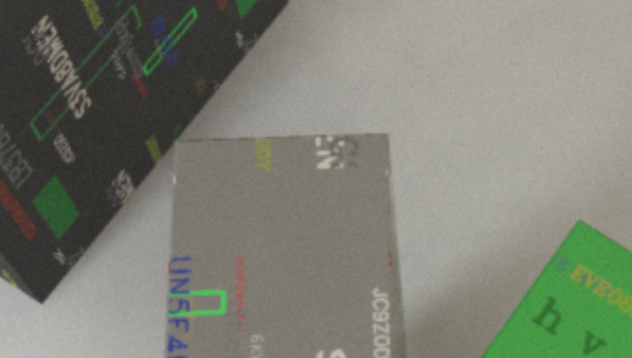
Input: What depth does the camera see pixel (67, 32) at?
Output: 55.1 centimetres
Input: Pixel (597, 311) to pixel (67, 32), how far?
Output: 28.9 centimetres
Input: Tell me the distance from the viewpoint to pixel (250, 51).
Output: 70.9 centimetres
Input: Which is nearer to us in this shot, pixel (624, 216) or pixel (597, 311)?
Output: pixel (597, 311)
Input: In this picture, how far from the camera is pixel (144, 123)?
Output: 65.1 centimetres
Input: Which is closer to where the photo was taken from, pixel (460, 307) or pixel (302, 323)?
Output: pixel (302, 323)
